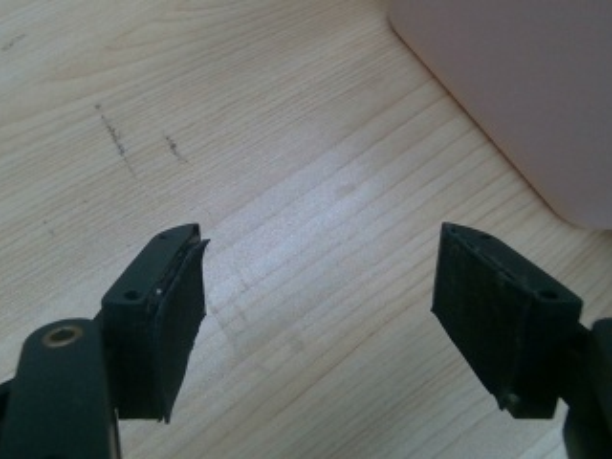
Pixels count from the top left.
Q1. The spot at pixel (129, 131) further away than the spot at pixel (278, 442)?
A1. yes

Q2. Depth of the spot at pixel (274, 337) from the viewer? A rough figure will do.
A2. 17 cm

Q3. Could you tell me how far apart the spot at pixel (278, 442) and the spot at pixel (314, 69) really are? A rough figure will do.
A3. 16 cm

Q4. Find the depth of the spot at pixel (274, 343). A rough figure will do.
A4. 17 cm

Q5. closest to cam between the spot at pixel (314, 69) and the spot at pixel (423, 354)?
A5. the spot at pixel (423, 354)

